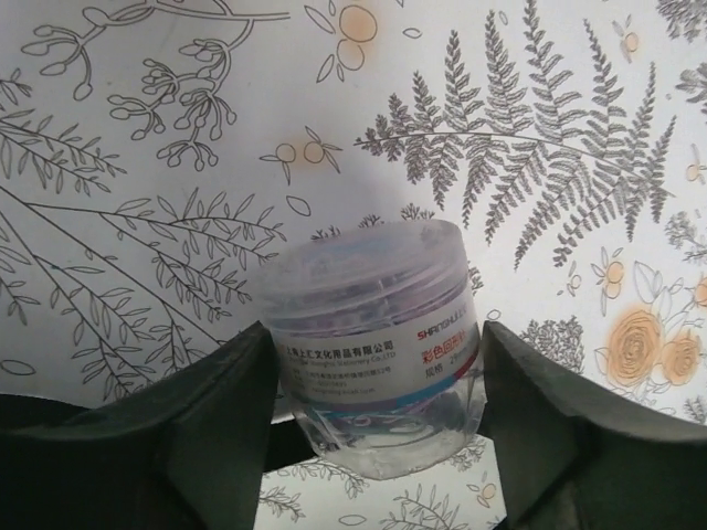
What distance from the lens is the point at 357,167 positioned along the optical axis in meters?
0.159

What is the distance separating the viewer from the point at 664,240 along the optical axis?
218 millimetres

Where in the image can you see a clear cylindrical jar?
(360, 320)

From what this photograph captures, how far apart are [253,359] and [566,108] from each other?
0.515 feet

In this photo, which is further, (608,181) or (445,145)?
(608,181)

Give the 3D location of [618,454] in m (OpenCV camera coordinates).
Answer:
(0.033, 0.024, 0.057)

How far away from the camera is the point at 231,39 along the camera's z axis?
0.459ft

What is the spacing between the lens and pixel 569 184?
0.630ft

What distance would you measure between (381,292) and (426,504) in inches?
4.77

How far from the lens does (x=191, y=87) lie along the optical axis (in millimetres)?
139

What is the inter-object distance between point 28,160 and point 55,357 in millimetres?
53

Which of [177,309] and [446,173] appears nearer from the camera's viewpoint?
[177,309]

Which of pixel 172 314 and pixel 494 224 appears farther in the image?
pixel 494 224

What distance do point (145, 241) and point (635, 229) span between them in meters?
0.203

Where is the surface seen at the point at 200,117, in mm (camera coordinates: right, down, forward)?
(-44, -42, 141)

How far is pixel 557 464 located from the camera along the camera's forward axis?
78 millimetres

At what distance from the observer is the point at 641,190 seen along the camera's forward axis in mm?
207

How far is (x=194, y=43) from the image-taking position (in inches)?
5.39
